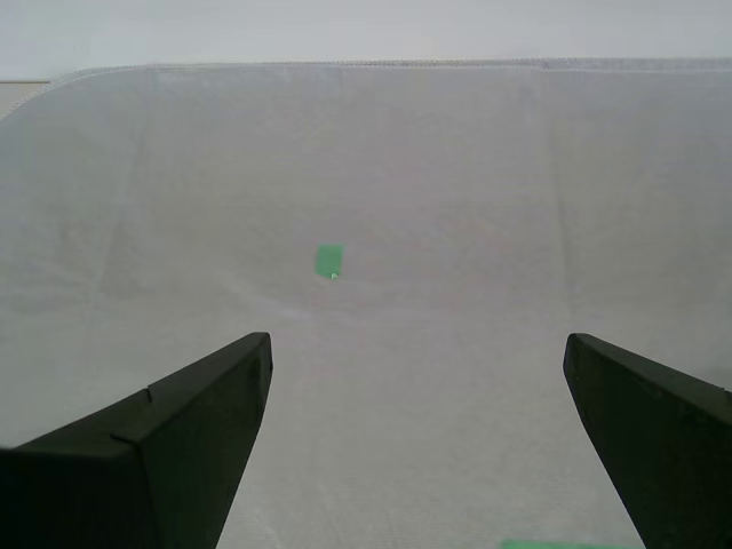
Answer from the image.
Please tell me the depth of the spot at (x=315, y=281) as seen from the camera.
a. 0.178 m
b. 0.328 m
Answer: b.
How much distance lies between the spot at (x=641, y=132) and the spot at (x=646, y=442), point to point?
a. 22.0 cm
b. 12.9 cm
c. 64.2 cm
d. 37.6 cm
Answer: d.
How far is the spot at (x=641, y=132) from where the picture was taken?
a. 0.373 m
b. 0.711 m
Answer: a.
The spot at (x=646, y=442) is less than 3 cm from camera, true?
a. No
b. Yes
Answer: a.
